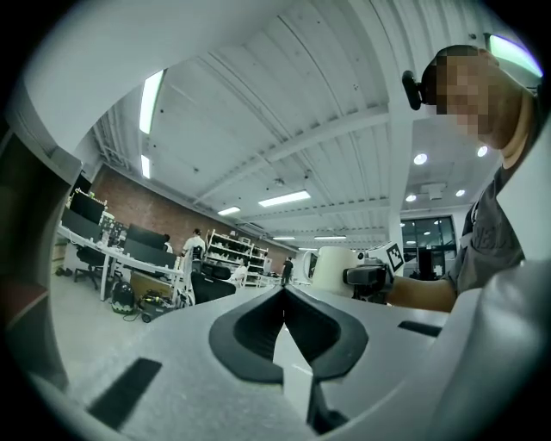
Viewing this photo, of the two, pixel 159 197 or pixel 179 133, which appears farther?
pixel 159 197

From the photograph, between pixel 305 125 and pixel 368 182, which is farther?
pixel 368 182

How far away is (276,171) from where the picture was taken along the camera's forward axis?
2448mm

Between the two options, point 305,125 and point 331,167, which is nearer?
point 305,125

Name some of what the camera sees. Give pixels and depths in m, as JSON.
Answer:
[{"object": "cup", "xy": [335, 270], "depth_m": 0.217}]

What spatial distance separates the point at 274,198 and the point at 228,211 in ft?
6.64

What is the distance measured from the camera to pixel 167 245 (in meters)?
2.91

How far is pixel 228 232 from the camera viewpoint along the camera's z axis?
18.333 feet

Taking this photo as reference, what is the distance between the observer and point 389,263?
0.22 m

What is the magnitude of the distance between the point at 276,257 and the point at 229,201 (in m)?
2.96

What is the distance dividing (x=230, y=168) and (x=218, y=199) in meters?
1.92

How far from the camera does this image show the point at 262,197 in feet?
11.80

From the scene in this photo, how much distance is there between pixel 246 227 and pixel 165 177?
3.39 metres

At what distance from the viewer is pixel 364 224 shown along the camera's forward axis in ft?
13.08

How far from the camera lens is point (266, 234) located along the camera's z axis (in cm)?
530.1

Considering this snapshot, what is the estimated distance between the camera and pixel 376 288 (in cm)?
22.1

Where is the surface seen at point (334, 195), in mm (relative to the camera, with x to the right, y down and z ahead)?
(1312, -591, 2881)

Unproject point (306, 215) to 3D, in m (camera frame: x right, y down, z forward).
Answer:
(0.811, -0.157, 3.772)
